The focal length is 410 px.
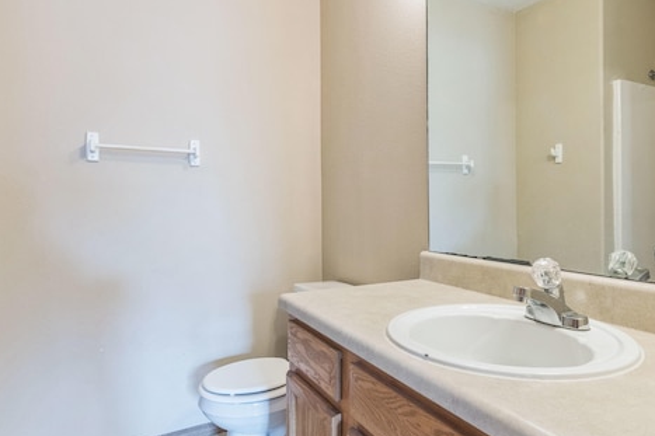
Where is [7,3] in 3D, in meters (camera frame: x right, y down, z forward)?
(-1.21, -0.82, 1.65)

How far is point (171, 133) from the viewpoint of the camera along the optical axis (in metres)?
1.91

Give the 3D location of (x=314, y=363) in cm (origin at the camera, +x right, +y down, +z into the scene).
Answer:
(-3, 37, 105)

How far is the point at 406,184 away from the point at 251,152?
2.81ft

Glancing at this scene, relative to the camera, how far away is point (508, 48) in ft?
3.89

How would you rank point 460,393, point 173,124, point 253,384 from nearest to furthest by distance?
point 460,393
point 253,384
point 173,124

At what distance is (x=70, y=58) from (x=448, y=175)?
62.2 inches

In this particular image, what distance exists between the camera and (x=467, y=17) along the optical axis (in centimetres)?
132

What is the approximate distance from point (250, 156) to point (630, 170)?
63.5 inches

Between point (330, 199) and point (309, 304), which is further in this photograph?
point (330, 199)

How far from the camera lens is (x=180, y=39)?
1908 millimetres

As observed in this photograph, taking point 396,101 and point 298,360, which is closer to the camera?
point 298,360

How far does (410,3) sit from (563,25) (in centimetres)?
67

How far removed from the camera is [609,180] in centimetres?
93

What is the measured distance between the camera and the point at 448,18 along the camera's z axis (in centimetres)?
138

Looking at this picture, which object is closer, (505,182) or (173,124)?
(505,182)

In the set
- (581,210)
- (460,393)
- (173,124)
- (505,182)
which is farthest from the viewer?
(173,124)

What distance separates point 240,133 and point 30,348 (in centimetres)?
122

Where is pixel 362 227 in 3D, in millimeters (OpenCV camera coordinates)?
(168, 44, 1872)

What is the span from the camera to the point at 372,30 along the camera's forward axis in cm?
176

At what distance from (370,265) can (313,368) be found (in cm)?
81

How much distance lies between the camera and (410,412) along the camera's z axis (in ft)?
2.30

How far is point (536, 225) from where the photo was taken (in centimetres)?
111
